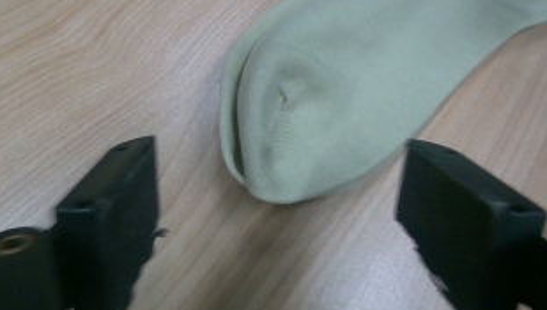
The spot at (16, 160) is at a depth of 12.8 centimetres.
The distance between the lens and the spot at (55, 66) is 14.3 centimetres.
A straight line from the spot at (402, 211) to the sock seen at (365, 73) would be 7.6 centimetres long.
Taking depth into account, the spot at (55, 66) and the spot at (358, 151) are 12.1 centimetres apart.
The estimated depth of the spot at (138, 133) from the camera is 13.9 centimetres.
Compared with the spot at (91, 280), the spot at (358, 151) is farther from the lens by 8.1 centimetres.
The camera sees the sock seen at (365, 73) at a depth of 15.9 centimetres.
